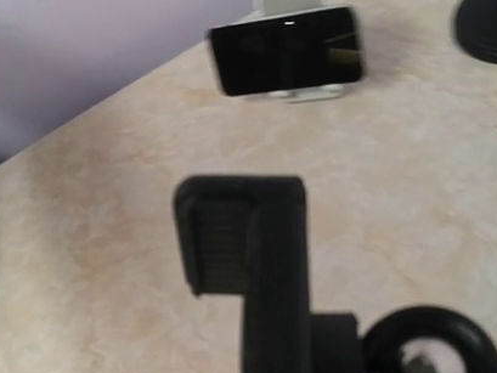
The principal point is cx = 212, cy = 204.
**Hey, could you tell me where the phone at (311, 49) sits relative to the gripper camera? Give me x, y, z in m, with the axes defined as x right, y up, z backward.**
(0.088, 0.138, -0.539)

